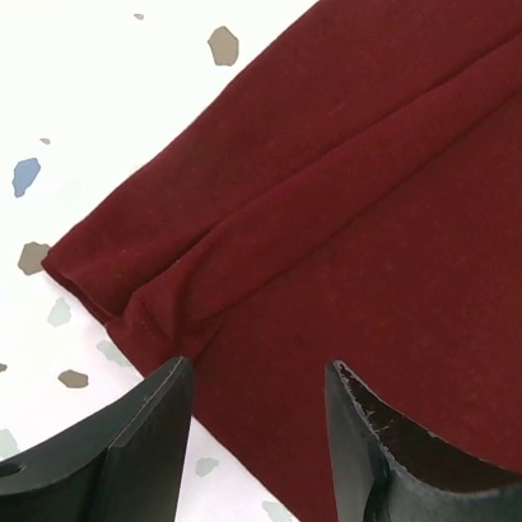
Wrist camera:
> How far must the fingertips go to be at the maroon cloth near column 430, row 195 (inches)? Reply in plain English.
The maroon cloth near column 430, row 195 is located 5.1in from the end effector's fingertips.
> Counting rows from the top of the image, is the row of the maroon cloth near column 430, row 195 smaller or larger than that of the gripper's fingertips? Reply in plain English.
The row number is smaller for the maroon cloth near column 430, row 195.
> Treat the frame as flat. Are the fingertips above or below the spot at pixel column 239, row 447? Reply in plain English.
In the frame, the fingertips are above the spot at pixel column 239, row 447.
